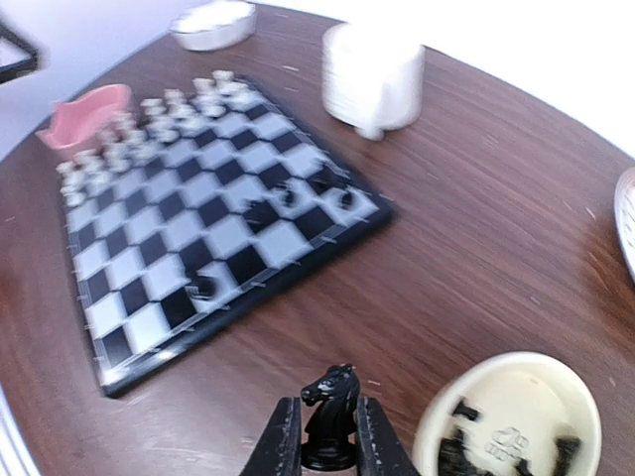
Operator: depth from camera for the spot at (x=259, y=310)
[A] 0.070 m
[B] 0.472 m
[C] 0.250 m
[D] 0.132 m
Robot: [C]
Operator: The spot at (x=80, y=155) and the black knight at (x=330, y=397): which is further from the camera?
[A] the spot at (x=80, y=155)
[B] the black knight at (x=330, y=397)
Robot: [A]
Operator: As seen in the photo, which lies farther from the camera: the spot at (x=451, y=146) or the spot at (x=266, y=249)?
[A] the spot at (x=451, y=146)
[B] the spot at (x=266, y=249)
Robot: [A]
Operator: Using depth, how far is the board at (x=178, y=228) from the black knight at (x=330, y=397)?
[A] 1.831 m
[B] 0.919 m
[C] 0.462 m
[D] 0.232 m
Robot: [D]
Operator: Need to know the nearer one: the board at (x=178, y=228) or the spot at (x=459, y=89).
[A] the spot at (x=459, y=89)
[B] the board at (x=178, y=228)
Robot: [B]
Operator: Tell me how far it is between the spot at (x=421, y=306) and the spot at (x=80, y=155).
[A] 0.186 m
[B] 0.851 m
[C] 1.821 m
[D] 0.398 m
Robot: [D]
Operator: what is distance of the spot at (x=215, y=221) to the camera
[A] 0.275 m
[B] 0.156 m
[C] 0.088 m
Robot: [A]
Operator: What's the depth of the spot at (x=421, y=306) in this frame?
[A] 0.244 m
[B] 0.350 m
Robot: [A]
